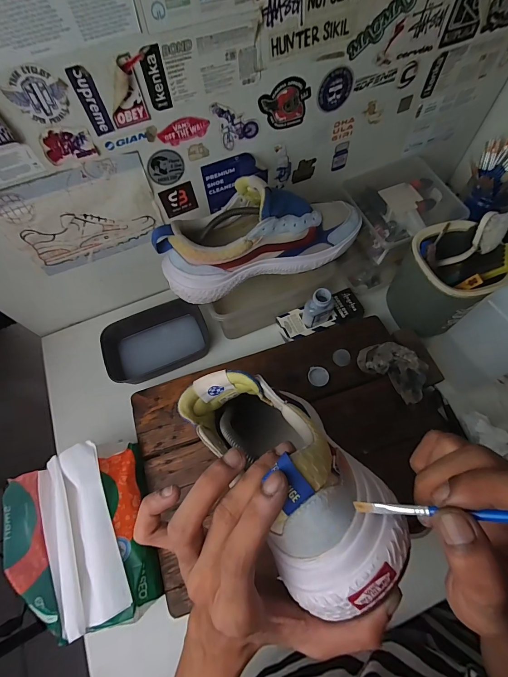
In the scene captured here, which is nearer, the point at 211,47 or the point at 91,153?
the point at 211,47

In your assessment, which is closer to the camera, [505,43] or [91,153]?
[91,153]

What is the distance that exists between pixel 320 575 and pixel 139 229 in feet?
1.54

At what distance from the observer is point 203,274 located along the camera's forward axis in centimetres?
43.1

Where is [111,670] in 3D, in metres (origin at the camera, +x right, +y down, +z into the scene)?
(-0.177, 0.413, 0.398)

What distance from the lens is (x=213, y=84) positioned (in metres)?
0.36

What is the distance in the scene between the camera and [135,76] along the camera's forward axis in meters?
0.33

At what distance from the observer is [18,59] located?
0.28 metres

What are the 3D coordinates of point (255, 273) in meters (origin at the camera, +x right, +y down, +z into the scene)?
(0.002, -0.095, 0.468)

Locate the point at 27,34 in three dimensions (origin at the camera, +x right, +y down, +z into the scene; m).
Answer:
(-0.193, -0.259, 0.273)

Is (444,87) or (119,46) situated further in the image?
(444,87)

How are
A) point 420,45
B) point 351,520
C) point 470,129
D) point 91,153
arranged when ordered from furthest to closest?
1. point 470,129
2. point 420,45
3. point 91,153
4. point 351,520

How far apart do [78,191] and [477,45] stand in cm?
58.3

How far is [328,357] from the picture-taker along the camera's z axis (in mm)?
497

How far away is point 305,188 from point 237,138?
0.522 ft

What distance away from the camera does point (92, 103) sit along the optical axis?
331 millimetres

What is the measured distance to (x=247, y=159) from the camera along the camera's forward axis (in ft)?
1.48

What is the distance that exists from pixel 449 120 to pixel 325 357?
469 millimetres

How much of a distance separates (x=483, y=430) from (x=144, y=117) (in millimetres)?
584

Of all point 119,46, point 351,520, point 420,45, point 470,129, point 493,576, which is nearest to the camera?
point 493,576

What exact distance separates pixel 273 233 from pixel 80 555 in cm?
44.6

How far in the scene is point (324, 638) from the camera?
20.0cm

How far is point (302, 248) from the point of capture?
0.45m
